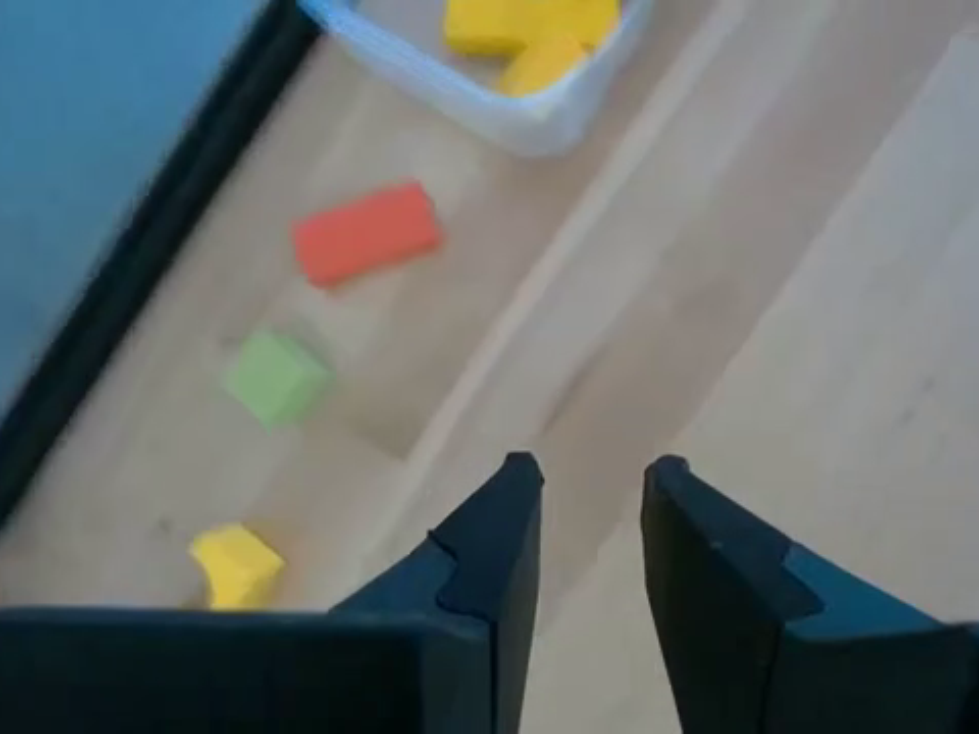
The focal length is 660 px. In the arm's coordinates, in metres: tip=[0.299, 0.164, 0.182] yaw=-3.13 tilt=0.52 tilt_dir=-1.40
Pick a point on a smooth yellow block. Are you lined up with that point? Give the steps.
Smooth yellow block: pixel (241, 563)
Spot straight below the gripper: (591, 484)
Offset right in the picture: about -0.153 m
Offset up in the picture: about -0.035 m
Picture right, in the arm's axes = (cos(yaw), sin(yaw)) = (cos(-3.13), sin(-3.13)) = (-1.000, -0.012)
Picture up, in the arm's axes = (-sin(yaw), cos(yaw)) = (0.012, -1.000)
Move = offset right * picture right + offset up * picture up = -0.153 * (-1.000, -0.012) + (-0.035) * (0.012, -1.000) = (0.153, 0.037) m
New position = tip + move = (0.299, 0.164) + (0.153, 0.037) = (0.452, 0.201) m
Distance to move = sqrt(0.153^2 + 0.037^2) = 0.157 m
Lined up (within 0.02 m)? 0.157 >= 0.02, so no
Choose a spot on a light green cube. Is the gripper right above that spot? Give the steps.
Light green cube: pixel (276, 378)
Spot straight below the gripper: (591, 484)
Offset right in the picture: about -0.140 m
Offset up in the picture: about 0.047 m
Picture right, in the arm's axes = (cos(yaw), sin(yaw)) = (cos(-3.13), sin(-3.13)) = (-1.000, -0.012)
Picture up, in the arm's axes = (-sin(yaw), cos(yaw)) = (0.012, -1.000)
Move = offset right * picture right + offset up * picture up = -0.140 * (-1.000, -0.012) + 0.047 * (0.012, -1.000) = (0.141, -0.045) m
New position = tip + move = (0.299, 0.164) + (0.141, -0.045) = (0.440, 0.119) m
Distance to move = sqrt(0.141^2 + (-0.045)^2) = 0.148 m
Lined up (within 0.02 m)? 0.148 >= 0.02, so no
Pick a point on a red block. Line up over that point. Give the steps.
Red block: pixel (372, 233)
Spot straight below the gripper: (591, 484)
Offset right in the picture: about -0.096 m
Offset up in the picture: about 0.110 m
Picture right, in the arm's axes = (cos(yaw), sin(yaw)) = (cos(-3.13), sin(-3.13)) = (-1.000, -0.012)
Picture up, in the arm's axes = (-sin(yaw), cos(yaw)) = (0.012, -1.000)
Move = offset right * picture right + offset up * picture up = -0.096 * (-1.000, -0.012) + 0.110 * (0.012, -1.000) = (0.097, -0.109) m
New position = tip + move = (0.299, 0.164) + (0.097, -0.109) = (0.396, 0.055) m
Distance to move = sqrt(0.097^2 + (-0.109)^2) = 0.146 m
Lined up before moving (within 0.02 m)? 0.146 >= 0.02, so no
